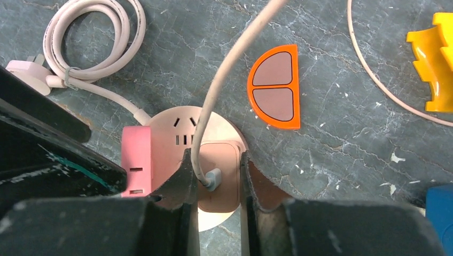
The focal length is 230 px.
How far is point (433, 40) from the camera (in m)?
0.172
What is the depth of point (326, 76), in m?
0.197
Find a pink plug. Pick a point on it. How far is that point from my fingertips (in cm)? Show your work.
Where the fingertips would meet: pixel (222, 154), depth: about 15.0 cm
Pink plug: pixel (135, 140), depth: about 14.6 cm
Ahead = object depth - fingertip depth = 14.6 - 15.0 = -0.4 cm
Right of the fingertips: about -5.5 cm
Down from the fingertips: about -1.0 cm
Total distance = sqrt(ahead^2 + right^2 + down^2) = sqrt((-0.4)^2 + (-5.5)^2 + (-1.0)^2) = 5.6 cm
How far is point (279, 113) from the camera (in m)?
0.170
